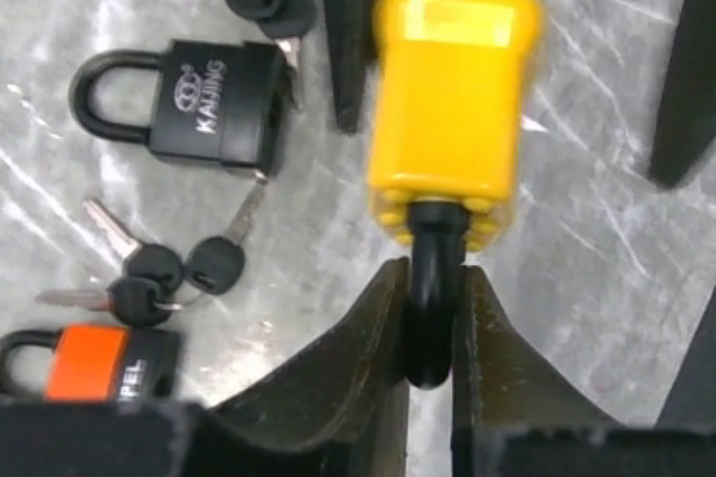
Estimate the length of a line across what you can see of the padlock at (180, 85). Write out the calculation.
Physical span ≈ 5.2 cm
Opposite edges: (172, 159), (185, 41)
Apparent span = √((185 - 172)² + (159 - 41)²) = 119 px
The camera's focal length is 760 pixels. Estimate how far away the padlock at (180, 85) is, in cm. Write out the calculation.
Depth = focal length · physical span / apparent span = 760 · 5.2 / 119 = 33.2 cm
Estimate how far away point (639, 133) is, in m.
0.36
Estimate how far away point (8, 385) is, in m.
0.30
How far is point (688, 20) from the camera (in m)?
0.14
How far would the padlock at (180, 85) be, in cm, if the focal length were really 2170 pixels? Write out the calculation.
Depth = focal length · physical span / apparent span = 2170 · 5.2 / 119 = 94.8 cm
